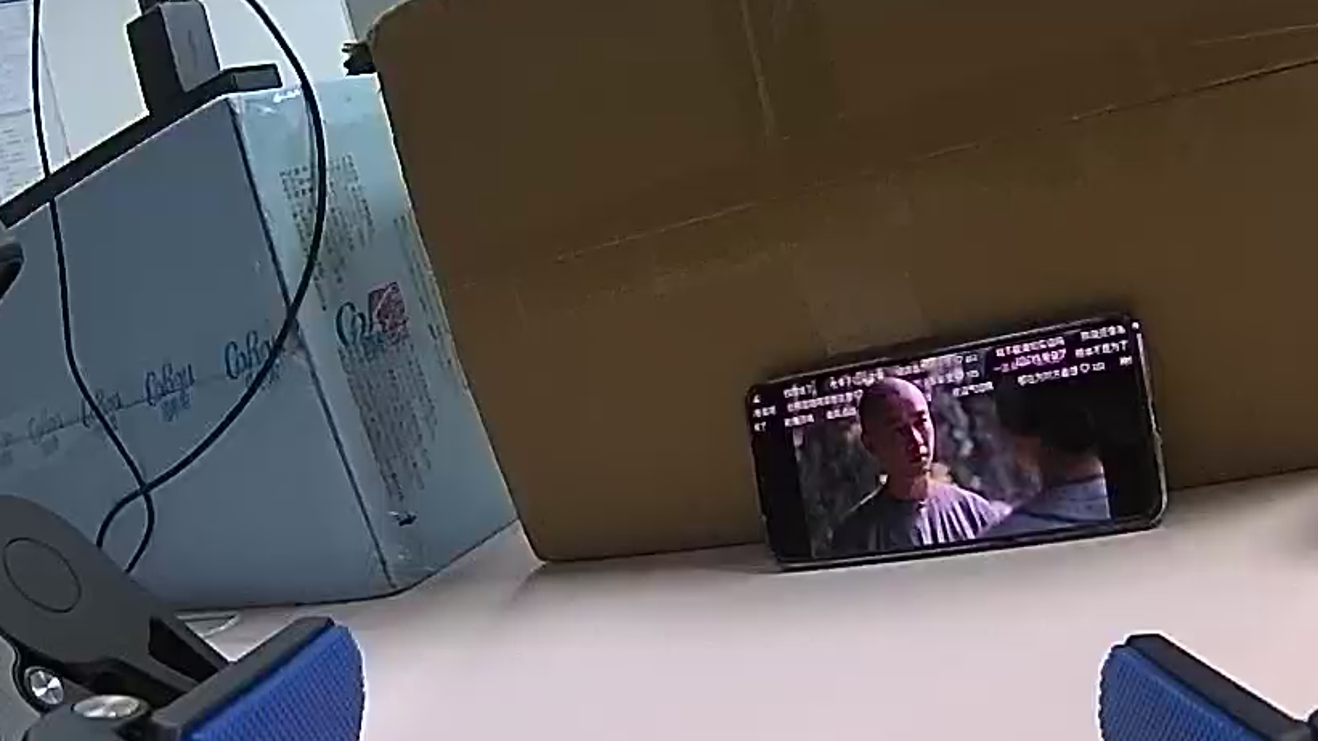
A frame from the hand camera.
> Is the phone under 20 centimeters wide?
(1) Yes
(2) No
1
> Should the phone be slid right or left to be centred horizontally, assuming the camera doesn't move?
(1) left
(2) right
1
> hey, quick one: which side does the box at (986, 44) need to scoot toward to be centred horizontally in the picture?
(1) left
(2) right
1
